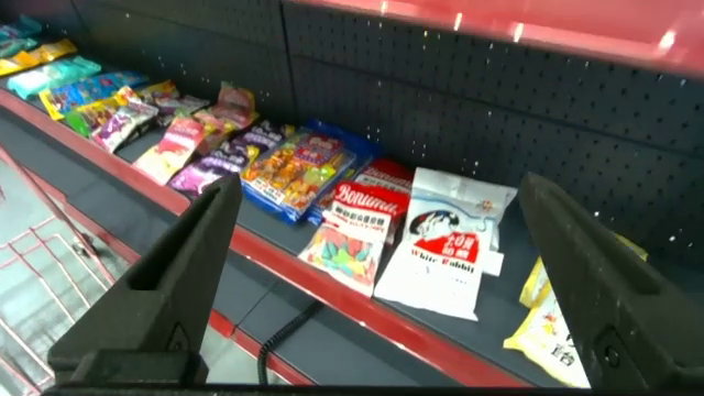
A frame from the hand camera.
> What distance is point [636, 371] from the camera at?
7.2 centimeters.
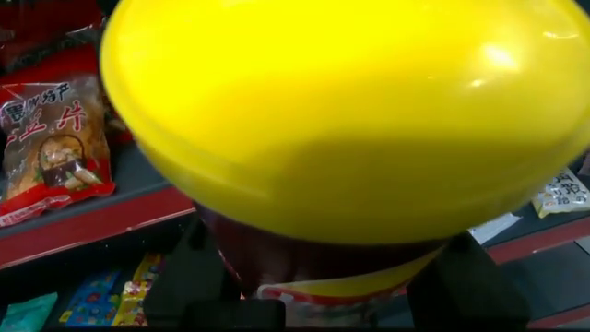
> What distance is point [73, 131] from the camera at?
43.8 centimeters.
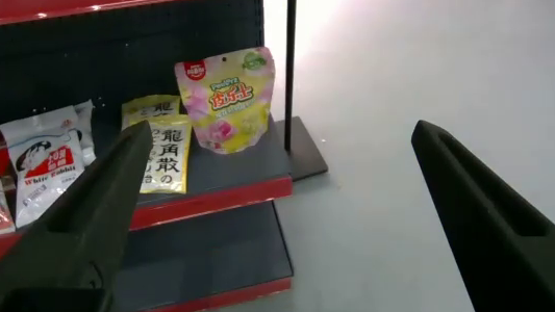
> What distance is point [550, 141] from the camera at?
149.1 centimeters.
